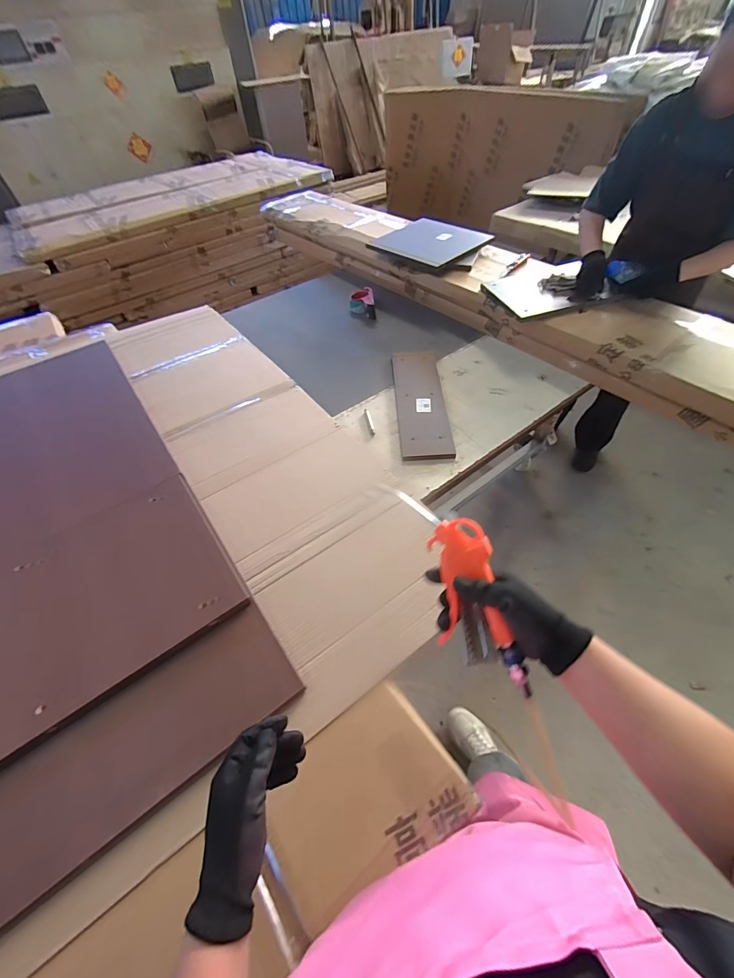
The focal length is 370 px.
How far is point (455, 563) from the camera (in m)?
0.398
